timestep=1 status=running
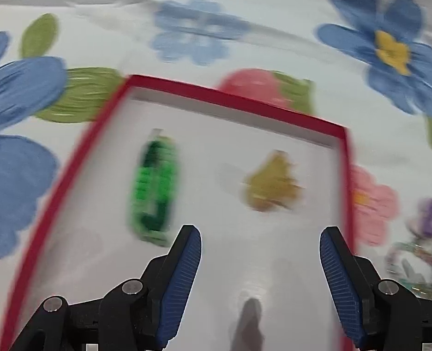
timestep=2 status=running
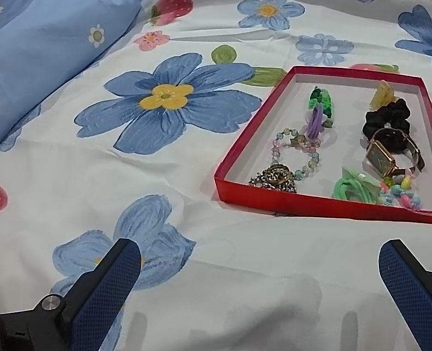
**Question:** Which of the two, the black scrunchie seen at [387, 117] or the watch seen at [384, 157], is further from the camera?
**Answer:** the black scrunchie

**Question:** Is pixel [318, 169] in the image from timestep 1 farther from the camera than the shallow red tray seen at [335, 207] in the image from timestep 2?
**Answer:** yes

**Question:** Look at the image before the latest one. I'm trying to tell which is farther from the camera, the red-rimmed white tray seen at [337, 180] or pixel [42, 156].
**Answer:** the red-rimmed white tray seen at [337, 180]

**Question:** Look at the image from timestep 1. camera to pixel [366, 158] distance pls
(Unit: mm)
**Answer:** 261 millimetres

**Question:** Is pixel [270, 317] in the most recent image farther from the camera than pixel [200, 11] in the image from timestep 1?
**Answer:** no

